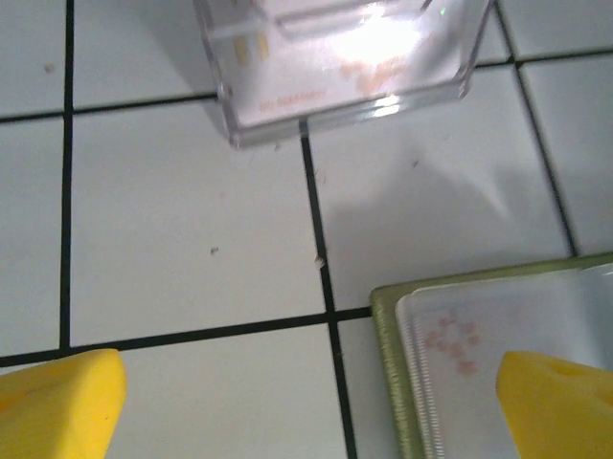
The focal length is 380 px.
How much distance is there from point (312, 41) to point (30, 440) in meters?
0.131

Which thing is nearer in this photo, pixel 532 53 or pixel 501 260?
pixel 501 260

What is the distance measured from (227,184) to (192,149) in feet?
0.071

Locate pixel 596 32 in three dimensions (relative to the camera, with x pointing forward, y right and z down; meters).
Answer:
(0.174, 0.135, -0.093)

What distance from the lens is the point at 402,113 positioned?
16.4 centimetres

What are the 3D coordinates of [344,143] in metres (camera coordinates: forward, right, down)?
(0.160, 0.017, -0.037)

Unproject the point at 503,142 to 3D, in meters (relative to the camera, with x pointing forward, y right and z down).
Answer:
(0.161, 0.085, -0.038)

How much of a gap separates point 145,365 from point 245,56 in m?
0.116

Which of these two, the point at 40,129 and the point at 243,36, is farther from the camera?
the point at 40,129

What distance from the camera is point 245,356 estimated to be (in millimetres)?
139

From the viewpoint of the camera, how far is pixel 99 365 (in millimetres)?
84

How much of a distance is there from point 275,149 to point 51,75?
107 mm

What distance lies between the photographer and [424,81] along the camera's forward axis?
15.6cm

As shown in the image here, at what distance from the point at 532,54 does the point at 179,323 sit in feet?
0.630

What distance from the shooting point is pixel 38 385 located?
71 millimetres

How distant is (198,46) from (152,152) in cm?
5.5

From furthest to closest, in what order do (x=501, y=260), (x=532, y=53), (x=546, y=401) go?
(x=532, y=53) > (x=501, y=260) > (x=546, y=401)

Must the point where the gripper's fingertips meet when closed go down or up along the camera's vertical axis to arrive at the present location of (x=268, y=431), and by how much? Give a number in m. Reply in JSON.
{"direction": "down", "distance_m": 0.036}

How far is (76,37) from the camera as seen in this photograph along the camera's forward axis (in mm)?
171

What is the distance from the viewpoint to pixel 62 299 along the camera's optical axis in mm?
143

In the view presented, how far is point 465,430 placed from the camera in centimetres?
13.2

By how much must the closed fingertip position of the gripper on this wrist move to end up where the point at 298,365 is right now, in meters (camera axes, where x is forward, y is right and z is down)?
(0.044, -0.004, 0.015)

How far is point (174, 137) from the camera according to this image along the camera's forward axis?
16.0cm

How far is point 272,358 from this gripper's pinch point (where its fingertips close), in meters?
0.048

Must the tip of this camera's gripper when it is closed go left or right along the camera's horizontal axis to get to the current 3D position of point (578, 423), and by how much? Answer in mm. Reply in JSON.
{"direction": "right", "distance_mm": 48}

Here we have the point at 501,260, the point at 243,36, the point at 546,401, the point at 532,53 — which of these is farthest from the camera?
the point at 532,53

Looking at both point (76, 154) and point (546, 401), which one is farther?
point (76, 154)
